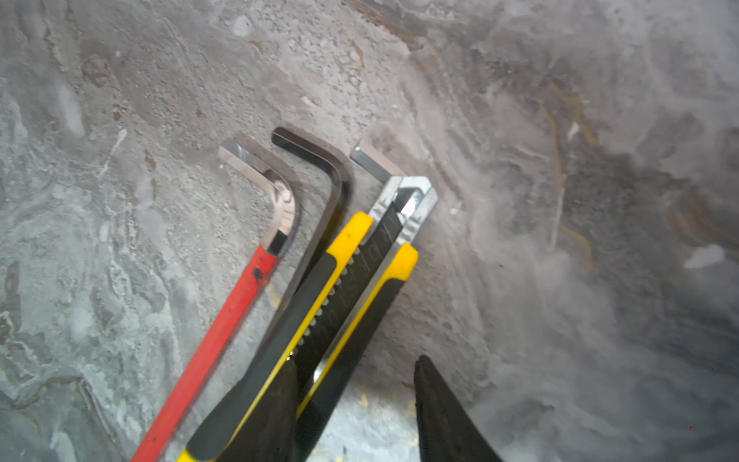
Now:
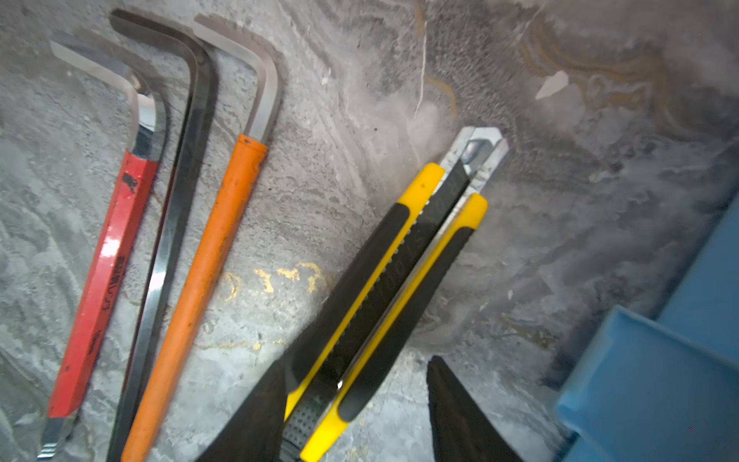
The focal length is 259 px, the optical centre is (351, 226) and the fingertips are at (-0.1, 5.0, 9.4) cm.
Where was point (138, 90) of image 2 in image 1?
[284, 196]
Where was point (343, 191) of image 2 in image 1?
[457, 319]
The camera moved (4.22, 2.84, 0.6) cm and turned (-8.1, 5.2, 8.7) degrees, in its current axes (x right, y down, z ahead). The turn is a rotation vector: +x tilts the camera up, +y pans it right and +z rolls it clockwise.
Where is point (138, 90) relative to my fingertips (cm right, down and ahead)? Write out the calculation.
Same point in image 1: (284, 196)
Lens distortion: small
With the camera's turn undone = (284, 196) rotated by (8.1, -5.2, -8.7) degrees = (249, 170)
Disparity in x = 249 − 138 = 111 px
Pixels from centre = 249 − 351 = -102 px
Depth = (focal length × move right − pixels from centre × move ahead) ÷ disparity = (259 × 4.22 − (-102) × 0.6) ÷ 111 = (1092.98 − (-61.2)) ÷ 111 = 1154.18 ÷ 111 = 10.4 cm
Right of the camera ≈ -8.6 cm
Down from the camera ≈ -5.2 cm
Offset = (right, down, depth) − fingertips = (-8.6, -5.2, 10.4) − (-0.1, 5.0, 9.4) = (-8.5, -10.2, 1.0) cm
Between the fingers? no
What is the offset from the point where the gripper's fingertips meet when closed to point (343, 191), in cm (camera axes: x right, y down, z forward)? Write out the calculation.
Same point in image 1: (457, 319)
Lens distortion: small
With the camera's turn undone = (457, 319) rotated by (8.1, -5.2, -8.7) degrees = (437, 263)
Disparity in x = 437 − 343 = 94 px
Pixels from centre = 437 − 351 = 86 px
Depth = (focal length × move right − pixels from centre × move ahead) ÷ disparity = (259 × 4.22 − 86 × 0.6) ÷ 94 = (1092.98 − 51.6) ÷ 94 = 1041.38 ÷ 94 = 11.1 cm
Right of the camera = (x − centre x) × depth ÷ focal length = (343 − 351) × 11.1 ÷ 259 = -0.3 cm
Down from the camera = (y − centre y) × depth ÷ focal length = (191 − 226) × 11.1 ÷ 259 = -1.5 cm
Offset = (right, down, depth) − fingertips = (-0.3, -1.5, 11.1) − (-0.1, 5.0, 9.4) = (-0.2, -6.5, 1.7) cm
Between the fingers? no
